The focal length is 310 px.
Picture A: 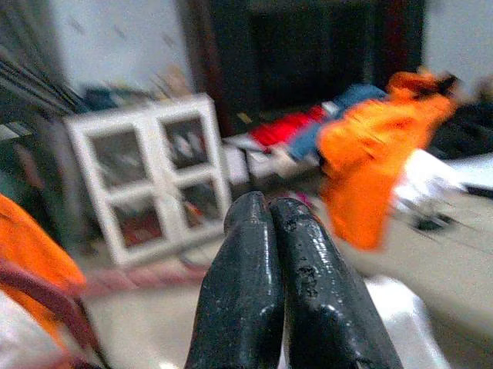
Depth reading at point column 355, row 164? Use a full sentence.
The camera's distance to point column 355, row 164 comes out to 26 inches.
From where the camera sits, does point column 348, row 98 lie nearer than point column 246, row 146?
yep
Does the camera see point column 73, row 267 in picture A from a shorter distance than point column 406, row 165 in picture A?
nope
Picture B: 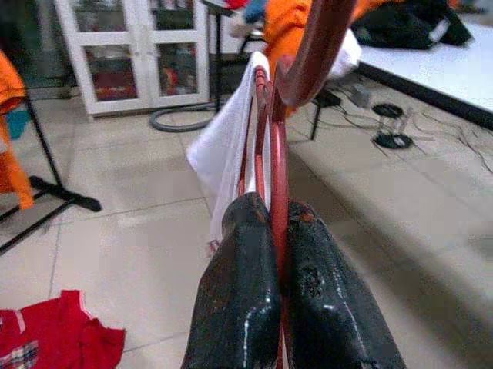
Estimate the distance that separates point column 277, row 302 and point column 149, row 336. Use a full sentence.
The actual distance between point column 277, row 302 and point column 149, row 336 is close to 35 inches.
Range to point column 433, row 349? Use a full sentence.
Measured from the camera, point column 433, row 349 is 32 inches away.
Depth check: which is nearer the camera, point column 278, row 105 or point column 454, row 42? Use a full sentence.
Point column 278, row 105 and point column 454, row 42 differ in depth, and the closer of them is point column 278, row 105.
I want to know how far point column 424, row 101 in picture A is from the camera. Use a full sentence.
From where the picture was taken, point column 424, row 101 in picture A is about 27 inches away.
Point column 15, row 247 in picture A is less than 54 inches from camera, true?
yep
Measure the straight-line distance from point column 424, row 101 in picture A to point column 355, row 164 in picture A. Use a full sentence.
A straight line from point column 424, row 101 in picture A to point column 355, row 164 in picture A would be 9 inches long.
